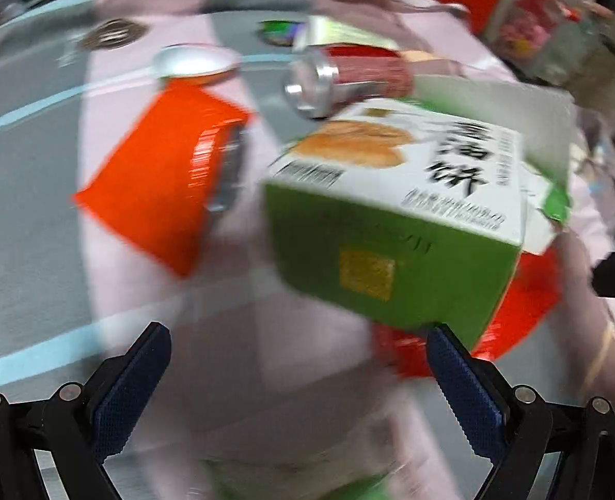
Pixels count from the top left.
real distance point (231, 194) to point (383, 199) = 10 cm.
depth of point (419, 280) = 11 cm.
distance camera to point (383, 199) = 11 cm.
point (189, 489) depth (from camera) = 10 cm.
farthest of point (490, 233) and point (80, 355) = Point (80, 355).
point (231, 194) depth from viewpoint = 18 cm.
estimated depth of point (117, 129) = 18 cm.
